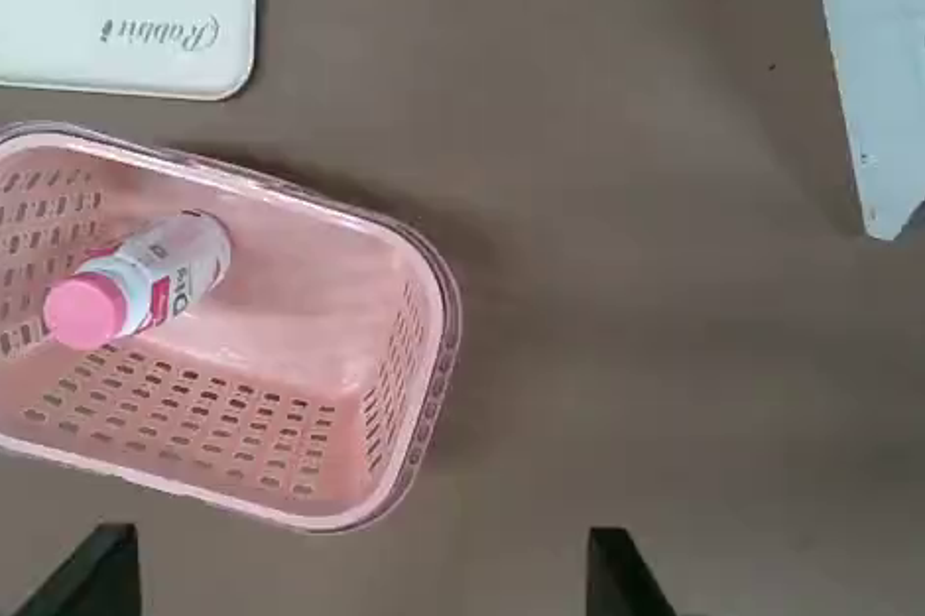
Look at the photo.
Input: Robot, how far up or down in your own frame do you need to shift to line up with the bottle in centimeters? A rough figure will do.
Output: It's 2 centimeters up.
Input: Forward gap along the gripper's pointing direction between gripper tips and the bottle in centimeters? A rough figure will do.
Output: 27 centimeters or so.
Input: How far in front of the end effector tip, along its axis, is the pink basket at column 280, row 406 in centimeters? A rough figure will do.
Output: 42 centimeters forward.
Input: The bottle sideways from the fingers: how far in centimeters? A rough figure will do.
Output: 15 centimeters left, roughly.
Input: Give the horizontal offset in the image from the fingertips to the pink basket. In centimeters, please. A rough figure will do.
Output: 10 centimeters left, more or less.
